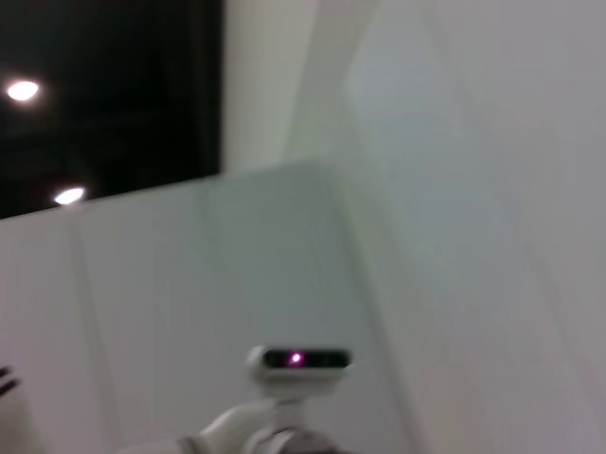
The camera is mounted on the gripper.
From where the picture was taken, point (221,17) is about 287.3 cm away.
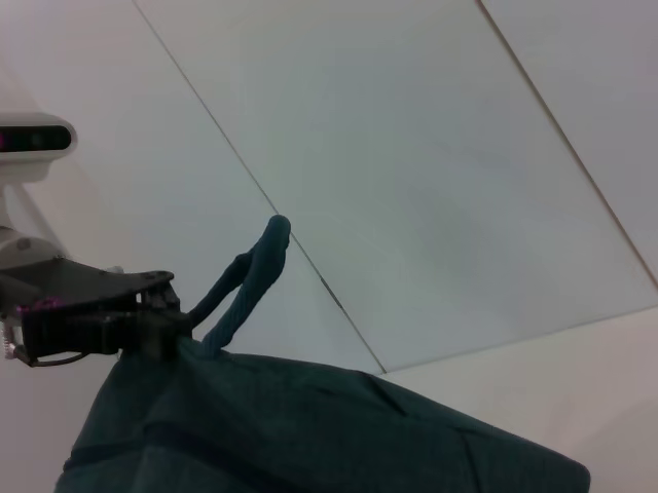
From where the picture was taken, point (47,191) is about 121.8 cm away.
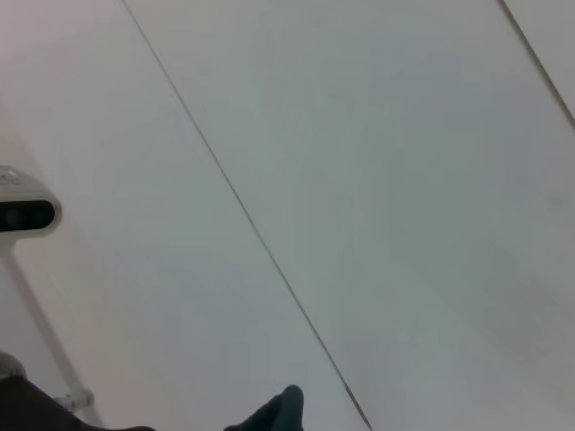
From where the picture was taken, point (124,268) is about 101.0 cm away.
